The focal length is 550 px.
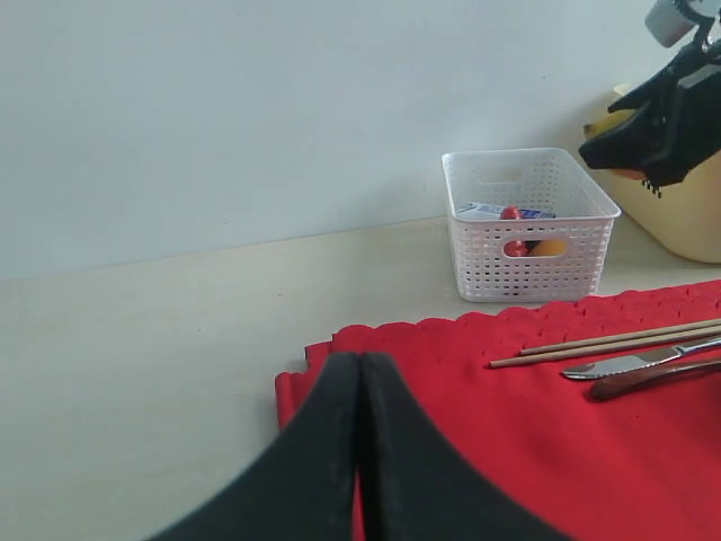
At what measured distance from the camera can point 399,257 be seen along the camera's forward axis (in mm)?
664

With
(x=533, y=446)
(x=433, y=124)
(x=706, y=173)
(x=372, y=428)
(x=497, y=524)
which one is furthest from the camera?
(x=433, y=124)

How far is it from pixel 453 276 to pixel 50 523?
1.379 ft

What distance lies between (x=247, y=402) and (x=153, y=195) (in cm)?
32.5

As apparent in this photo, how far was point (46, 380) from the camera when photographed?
19.27 inches

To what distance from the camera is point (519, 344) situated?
1.548 feet

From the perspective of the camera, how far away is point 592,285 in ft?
1.76

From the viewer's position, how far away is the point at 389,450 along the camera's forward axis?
0.08 m

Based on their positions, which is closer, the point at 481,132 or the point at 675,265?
the point at 675,265

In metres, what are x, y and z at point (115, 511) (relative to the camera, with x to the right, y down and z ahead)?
(-0.156, 0.171, 0.360)

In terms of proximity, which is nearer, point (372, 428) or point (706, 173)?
point (372, 428)

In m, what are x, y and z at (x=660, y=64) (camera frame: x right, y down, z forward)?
(0.410, -0.245, 0.761)

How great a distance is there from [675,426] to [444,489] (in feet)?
1.26

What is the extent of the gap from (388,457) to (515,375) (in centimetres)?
38.5

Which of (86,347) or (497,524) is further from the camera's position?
(86,347)

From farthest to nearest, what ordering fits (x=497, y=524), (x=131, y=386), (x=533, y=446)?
1. (x=131, y=386)
2. (x=533, y=446)
3. (x=497, y=524)

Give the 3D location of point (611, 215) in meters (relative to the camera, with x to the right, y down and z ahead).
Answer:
(0.226, -0.027, 0.500)

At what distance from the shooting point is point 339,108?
675 millimetres

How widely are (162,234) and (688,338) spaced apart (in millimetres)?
568

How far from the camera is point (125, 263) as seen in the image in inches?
27.20

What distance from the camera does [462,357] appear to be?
0.46m

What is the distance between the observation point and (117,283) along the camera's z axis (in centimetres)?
64.6

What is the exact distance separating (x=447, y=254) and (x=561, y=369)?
0.25 meters
